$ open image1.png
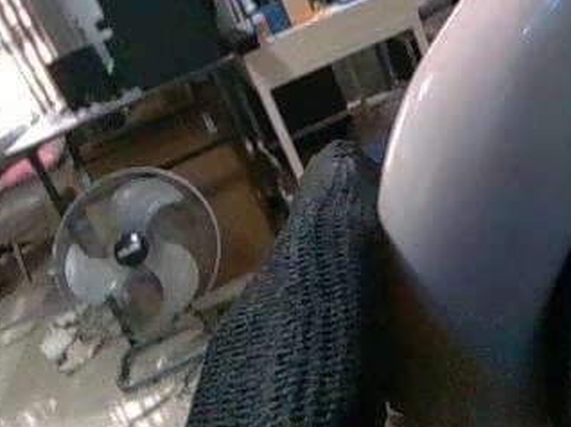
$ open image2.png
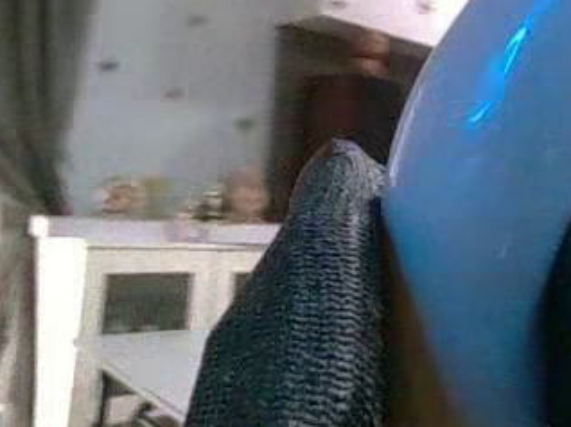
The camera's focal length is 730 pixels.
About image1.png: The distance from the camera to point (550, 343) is 2.9 inches.
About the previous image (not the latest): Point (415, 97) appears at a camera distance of 2.9 inches.
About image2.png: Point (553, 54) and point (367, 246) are 1.1 inches apart.
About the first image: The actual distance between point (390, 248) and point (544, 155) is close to 0.8 inches.
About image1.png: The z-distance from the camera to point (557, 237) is 2.7 inches.
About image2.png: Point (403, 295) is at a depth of 3.1 inches.
